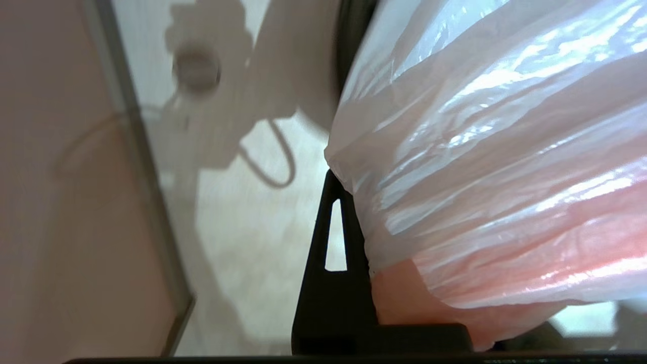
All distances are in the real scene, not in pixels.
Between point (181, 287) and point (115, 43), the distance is 36.1 cm.
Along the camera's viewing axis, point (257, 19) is 35.5 cm out.
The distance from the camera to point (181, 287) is 52.3 cm.
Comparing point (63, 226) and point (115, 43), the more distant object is point (115, 43).
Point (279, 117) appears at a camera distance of 40.6 cm.
